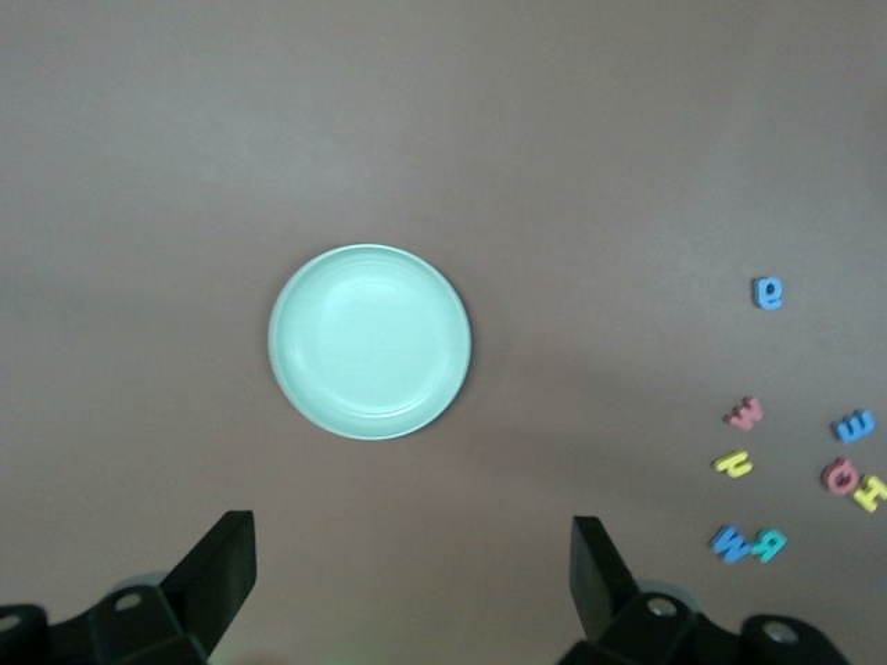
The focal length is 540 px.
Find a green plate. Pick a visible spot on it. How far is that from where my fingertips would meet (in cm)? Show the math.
Where the fingertips would meet: pixel (414, 541), depth ≈ 16.4 cm
Green plate: pixel (367, 331), depth ≈ 55.5 cm
Ahead = object depth - fingertip depth = 55.5 - 16.4 = 39.1 cm
Right of the fingertips ≈ -7.2 cm
Down from the fingertips ≈ -6.9 cm
Straight-line distance = sqrt(ahead^2 + right^2 + down^2) = sqrt(39.1^2 + (-7.2)^2 + (-6.9)^2) = 40.4 cm
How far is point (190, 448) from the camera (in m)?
0.58
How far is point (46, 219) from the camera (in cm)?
53.5
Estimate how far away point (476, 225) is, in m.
0.54
